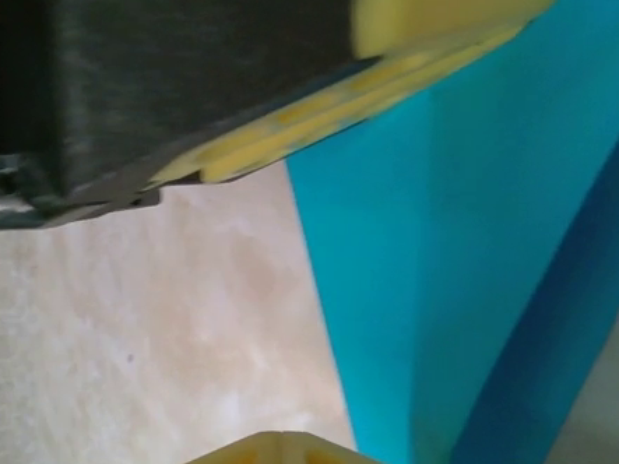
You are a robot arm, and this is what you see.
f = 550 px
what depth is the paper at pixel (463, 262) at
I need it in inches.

Roughly 4.1 inches

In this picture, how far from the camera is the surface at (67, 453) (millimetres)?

Roughly 269 millimetres

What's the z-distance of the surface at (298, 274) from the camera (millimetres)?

Roughly 138 millimetres

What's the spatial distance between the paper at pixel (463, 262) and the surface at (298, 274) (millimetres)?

Roughly 47 millimetres

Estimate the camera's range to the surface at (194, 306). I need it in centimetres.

Roughly 17.5 centimetres

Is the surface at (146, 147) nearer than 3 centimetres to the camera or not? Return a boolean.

False

